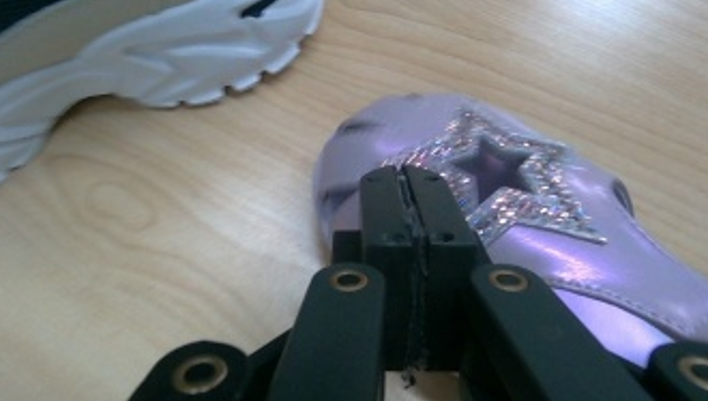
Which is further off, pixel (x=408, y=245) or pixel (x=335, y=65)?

I'd go with pixel (x=335, y=65).

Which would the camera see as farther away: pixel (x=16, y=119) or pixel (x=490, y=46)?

Pixel (x=490, y=46) is more distant.

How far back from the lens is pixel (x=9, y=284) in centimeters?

That's 14.0 cm.

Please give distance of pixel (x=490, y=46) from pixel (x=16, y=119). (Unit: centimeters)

17.4 cm

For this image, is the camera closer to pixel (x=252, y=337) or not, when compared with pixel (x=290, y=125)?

Yes

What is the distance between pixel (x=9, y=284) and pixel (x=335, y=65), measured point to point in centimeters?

~13.0 cm

